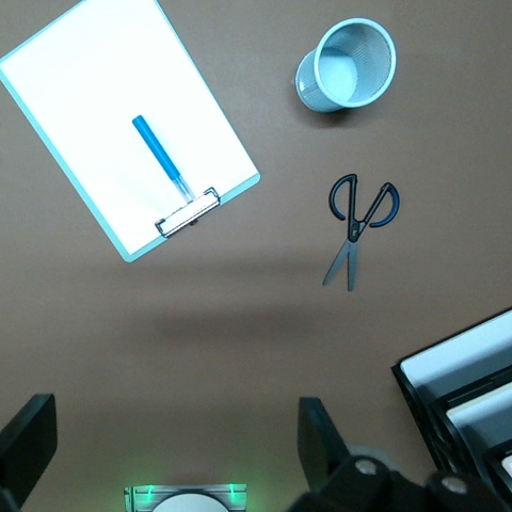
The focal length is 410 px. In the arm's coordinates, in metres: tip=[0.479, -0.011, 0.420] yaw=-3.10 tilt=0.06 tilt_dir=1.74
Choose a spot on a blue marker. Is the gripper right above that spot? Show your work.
Blue marker: at (138, 122)
Going straight down, the gripper lands at: (195, 248)
Error right in the image ≈ -0.072 m
Error up in the image ≈ 0.168 m
Image right, in the arm's axes = (cos(yaw), sin(yaw)) = (cos(-3.10), sin(-3.10)) = (-0.999, -0.042)
Image up, in the arm's axes = (-sin(yaw), cos(yaw)) = (0.042, -0.999)
Move = error right × image right + error up × image up = -0.072 × (-0.999, -0.042) + 0.168 × (0.042, -0.999) = (0.079, -0.165) m
Target = tip + move = (0.479, -0.011) + (0.079, -0.165) = (0.558, -0.176) m
Distance to move = √(0.079² + (-0.165)²) = 0.183 m
Lined up (within 0.02 m)? 0.183 ≥ 0.02, so no
